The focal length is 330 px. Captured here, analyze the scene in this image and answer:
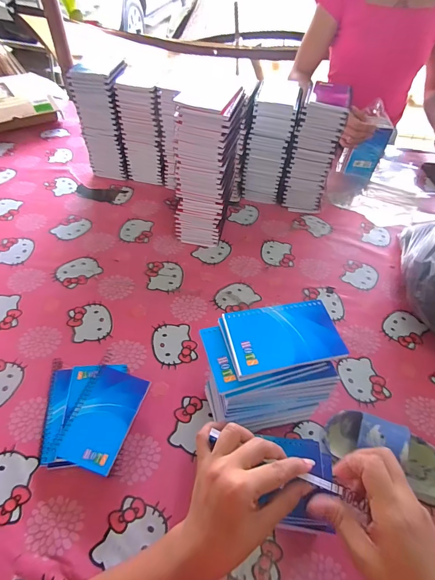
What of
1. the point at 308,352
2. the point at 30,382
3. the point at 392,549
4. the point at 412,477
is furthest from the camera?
the point at 30,382

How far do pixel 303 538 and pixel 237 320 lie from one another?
28.0cm

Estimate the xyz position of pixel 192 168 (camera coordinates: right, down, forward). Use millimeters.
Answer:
(-47, -222, 599)

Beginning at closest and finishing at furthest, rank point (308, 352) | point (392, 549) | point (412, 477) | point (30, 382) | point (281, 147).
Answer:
point (392, 549)
point (308, 352)
point (412, 477)
point (30, 382)
point (281, 147)

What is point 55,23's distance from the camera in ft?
3.976

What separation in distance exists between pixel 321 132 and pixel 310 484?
0.653 m

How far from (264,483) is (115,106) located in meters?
0.764

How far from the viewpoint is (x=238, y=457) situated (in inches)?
11.48

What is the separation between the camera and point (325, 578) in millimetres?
379

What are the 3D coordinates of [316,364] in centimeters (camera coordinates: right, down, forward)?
(11.3, 8.5, 37.3)

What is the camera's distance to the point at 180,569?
26.4 centimetres

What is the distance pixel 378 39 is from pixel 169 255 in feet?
2.913

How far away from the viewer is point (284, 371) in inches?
14.42

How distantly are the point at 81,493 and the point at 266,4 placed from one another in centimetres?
171.2

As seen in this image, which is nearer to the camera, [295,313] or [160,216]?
[295,313]

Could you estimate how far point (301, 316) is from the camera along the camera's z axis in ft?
1.329

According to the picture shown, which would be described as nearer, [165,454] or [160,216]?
[165,454]

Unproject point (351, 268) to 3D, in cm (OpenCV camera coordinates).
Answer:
(29.0, -4.8, 70.9)

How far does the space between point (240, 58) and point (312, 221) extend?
110.4 centimetres

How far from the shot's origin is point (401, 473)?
10.80 inches

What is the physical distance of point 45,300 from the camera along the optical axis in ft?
1.997

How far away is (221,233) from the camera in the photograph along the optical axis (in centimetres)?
74.3

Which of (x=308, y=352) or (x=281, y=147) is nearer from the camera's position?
(x=308, y=352)
